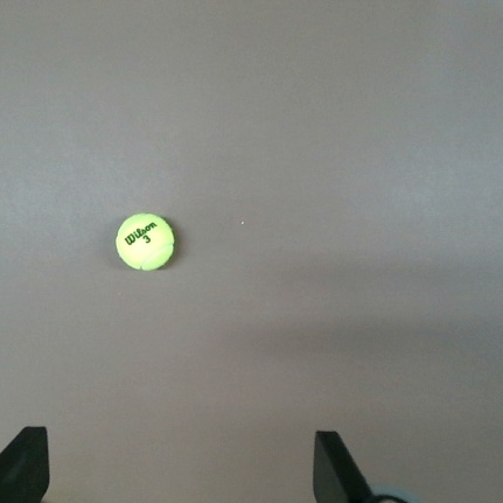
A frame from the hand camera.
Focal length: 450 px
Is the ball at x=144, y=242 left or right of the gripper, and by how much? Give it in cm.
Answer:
6.6 to the left
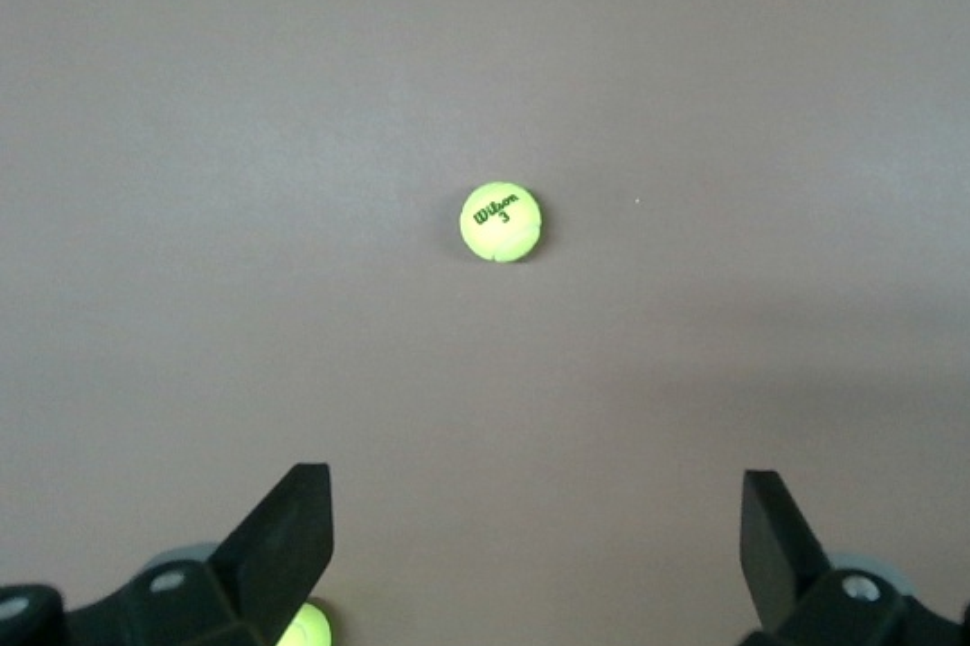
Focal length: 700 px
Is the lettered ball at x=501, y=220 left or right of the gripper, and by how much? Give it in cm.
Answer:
5.6 to the left
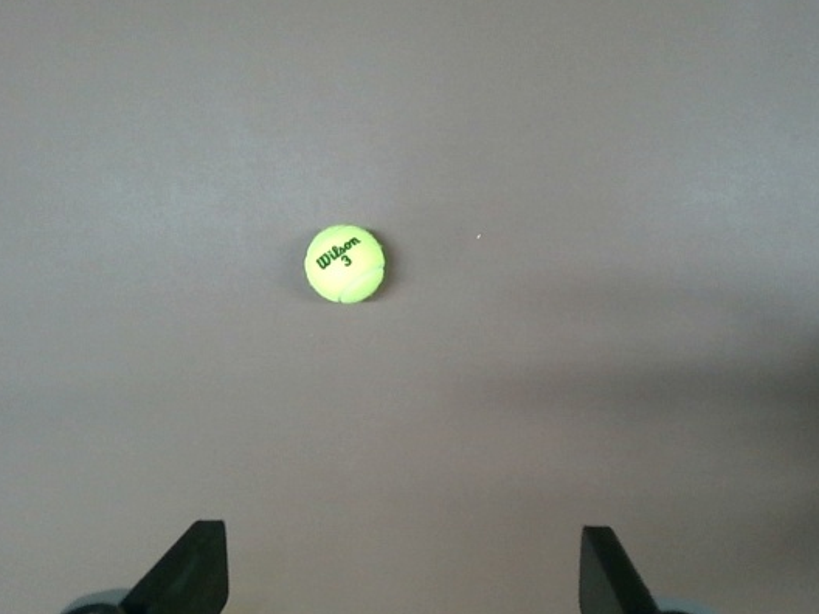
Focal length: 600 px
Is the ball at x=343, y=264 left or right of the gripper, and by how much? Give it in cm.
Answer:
7.2 to the left
